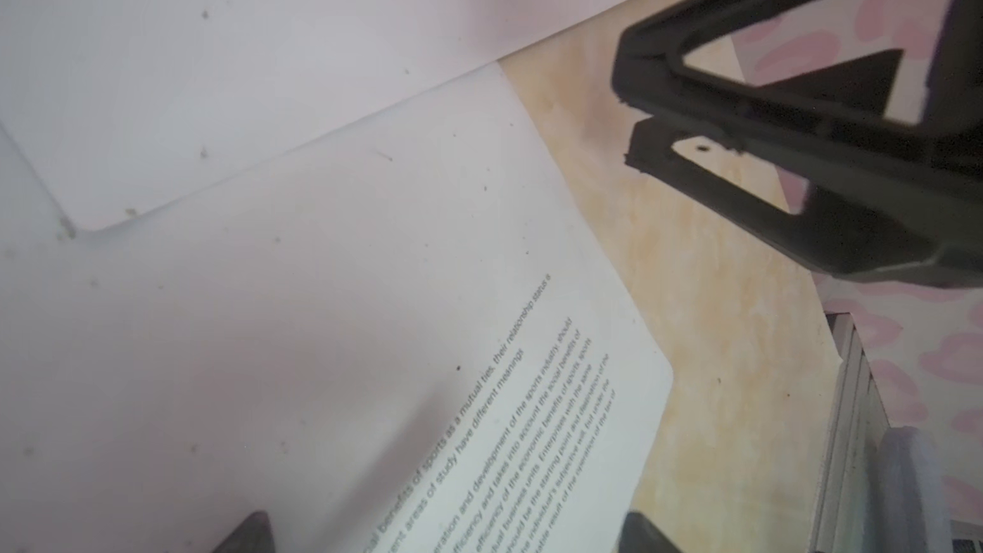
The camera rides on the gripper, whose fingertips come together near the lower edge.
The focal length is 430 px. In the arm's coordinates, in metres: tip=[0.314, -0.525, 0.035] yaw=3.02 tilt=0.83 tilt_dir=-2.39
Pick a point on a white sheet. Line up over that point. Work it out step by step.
White sheet: at (163, 47)
Going straight down, the gripper lands at: (385, 509)
Error right in the picture: about -0.057 m
Error up in the picture: about 0.100 m
Picture right, in the arm's axes = (cos(yaw), sin(yaw)) = (cos(3.02), sin(3.02)) = (-0.993, 0.121)
Picture up, in the arm's axes = (-sin(yaw), cos(yaw)) = (-0.121, -0.993)
Move = error right * picture right + error up * picture up = -0.057 * (-0.993, 0.121) + 0.100 * (-0.121, -0.993) = (0.045, -0.106) m
Goal = tip + move = (0.314, -0.525) + (0.045, -0.106) = (0.359, -0.631) m
Length of the move = sqrt(0.045^2 + (-0.106)^2) = 0.115 m
Lined up already (within 0.02 m)? 0.115 >= 0.02, so no
